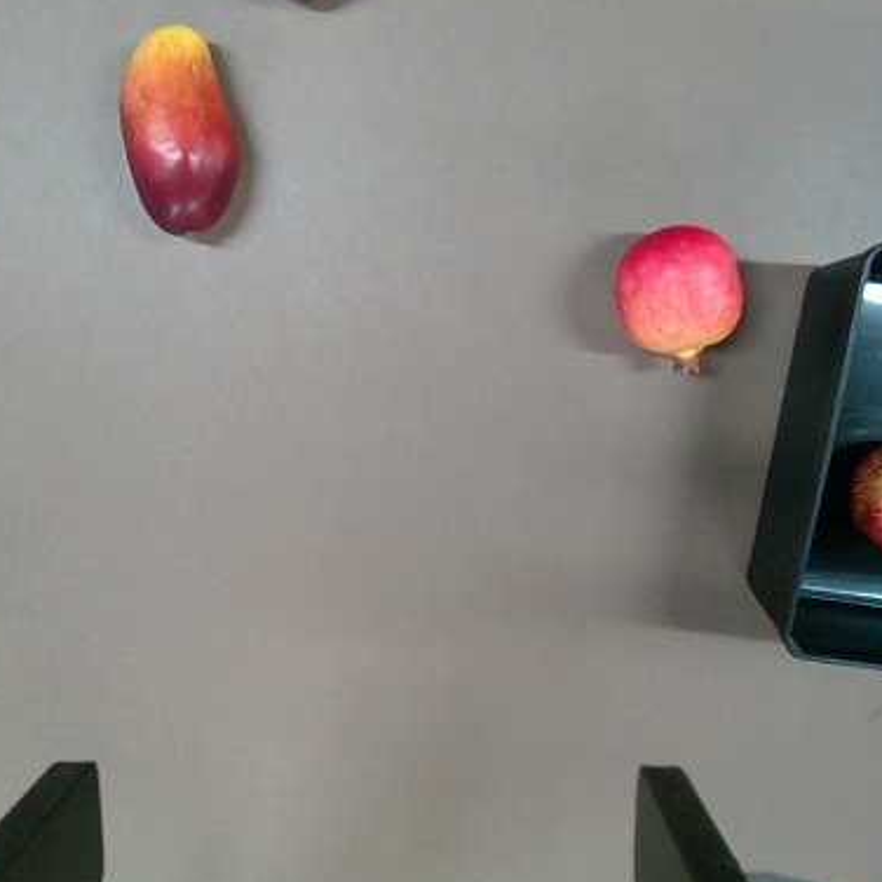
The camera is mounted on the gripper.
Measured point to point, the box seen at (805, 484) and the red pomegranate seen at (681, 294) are 13.4 centimeters apart.
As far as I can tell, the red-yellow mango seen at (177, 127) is 53.0 centimeters from the camera.
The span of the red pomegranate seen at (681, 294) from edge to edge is 7.9 centimeters.
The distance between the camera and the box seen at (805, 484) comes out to 53.2 centimeters.
